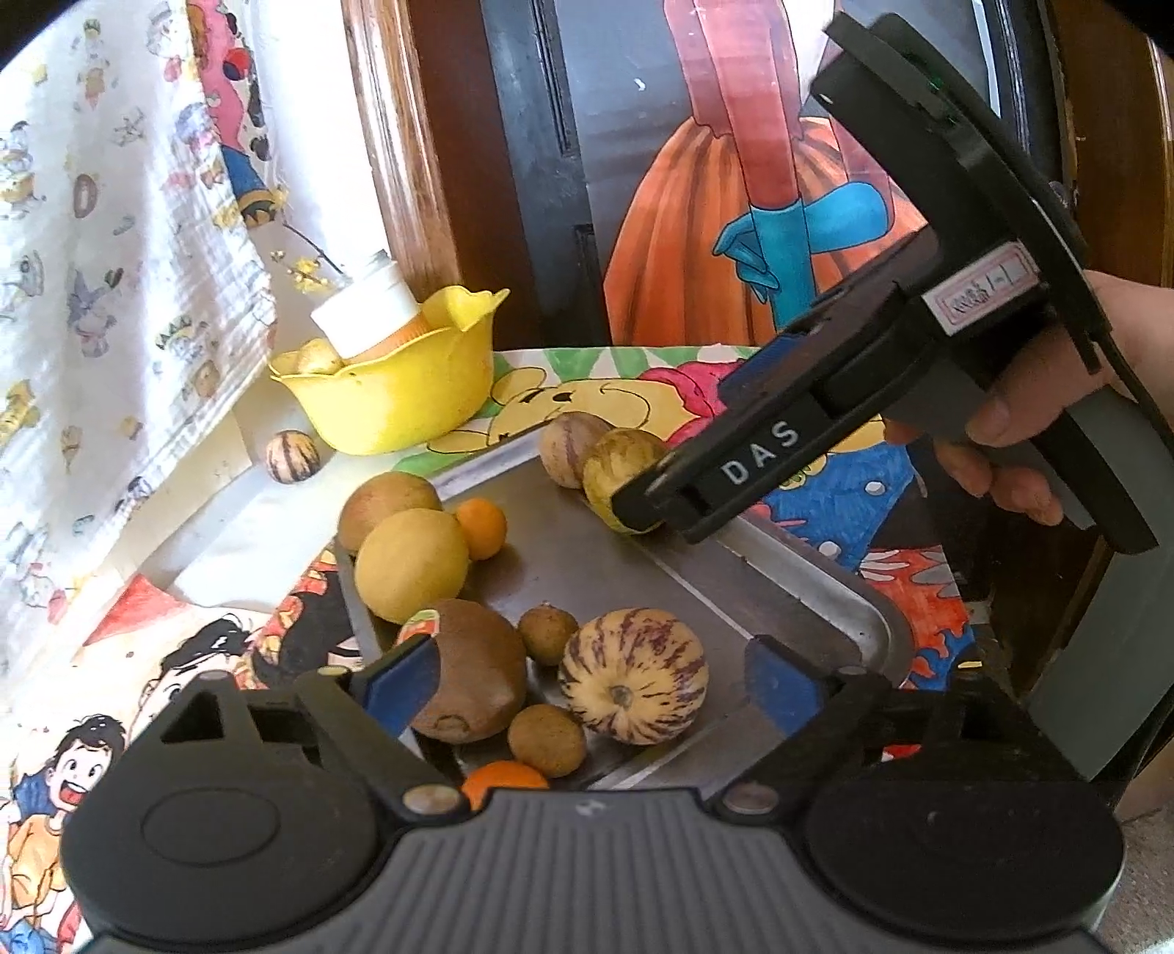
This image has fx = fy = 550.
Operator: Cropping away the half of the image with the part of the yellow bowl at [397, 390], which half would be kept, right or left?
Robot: right
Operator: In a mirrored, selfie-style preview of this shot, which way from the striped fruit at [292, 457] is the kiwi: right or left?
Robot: left
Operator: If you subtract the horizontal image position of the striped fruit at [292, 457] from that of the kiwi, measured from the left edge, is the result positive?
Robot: yes
